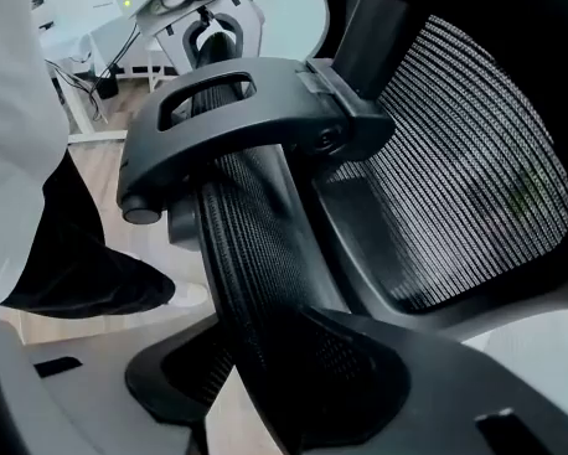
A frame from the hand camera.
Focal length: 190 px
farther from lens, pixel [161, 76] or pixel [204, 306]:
pixel [161, 76]
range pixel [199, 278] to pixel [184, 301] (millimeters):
125
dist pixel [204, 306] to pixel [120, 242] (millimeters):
512
